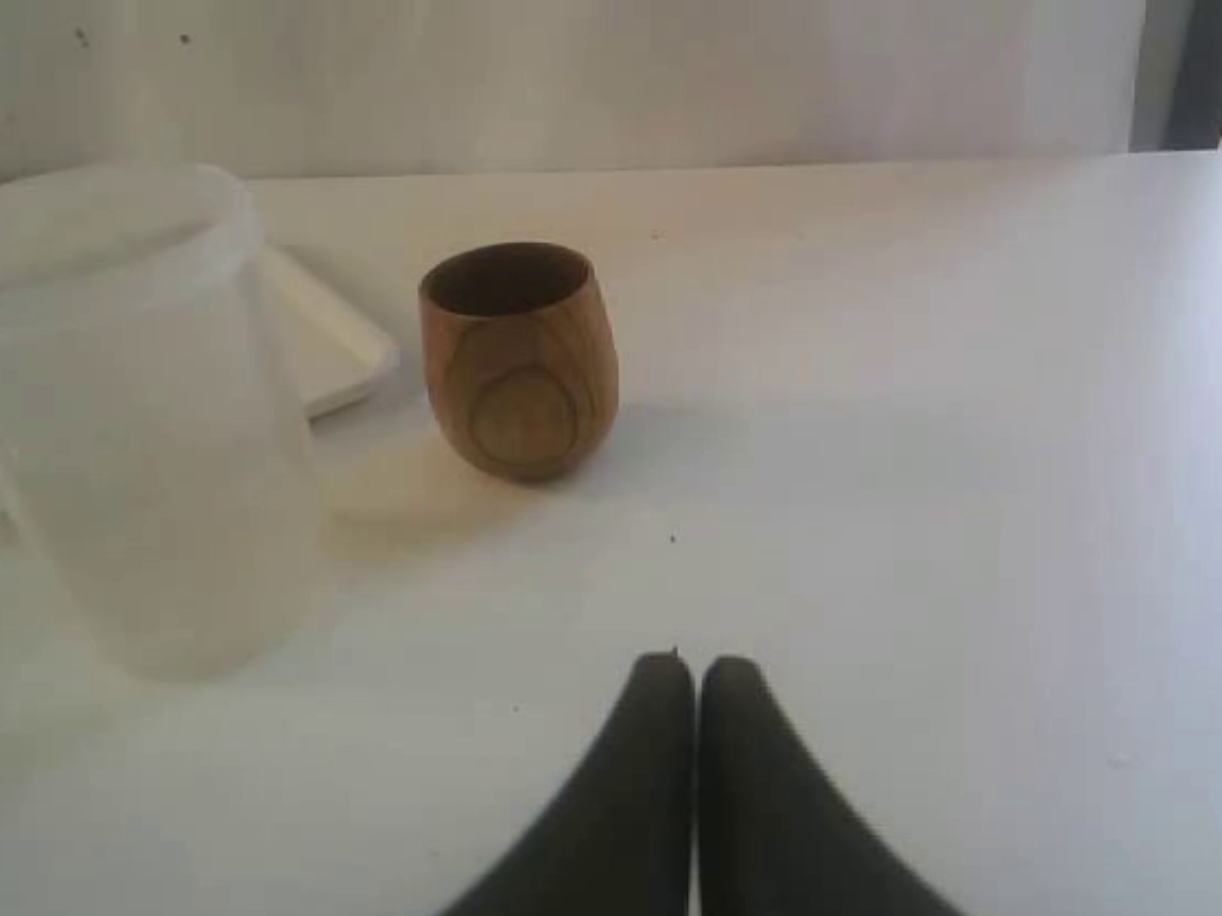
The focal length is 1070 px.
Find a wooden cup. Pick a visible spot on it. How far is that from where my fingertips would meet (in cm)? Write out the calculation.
Where the fingertips would meet: at (695, 776), depth ≈ 12.0 cm
Wooden cup: at (521, 363), depth ≈ 42.1 cm
Forward = object depth − fingertip depth = 42.1 − 12.0 = 30.1 cm
Right of the fingertips ≈ -6.4 cm
Down from the fingertips ≈ -7.6 cm
Distance = √(forward² + right² + down²) = √(30.1² + (-6.4)² + (-7.6)²) = 31.7 cm
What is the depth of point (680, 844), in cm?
8.8
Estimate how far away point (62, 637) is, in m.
0.408
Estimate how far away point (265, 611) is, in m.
0.378
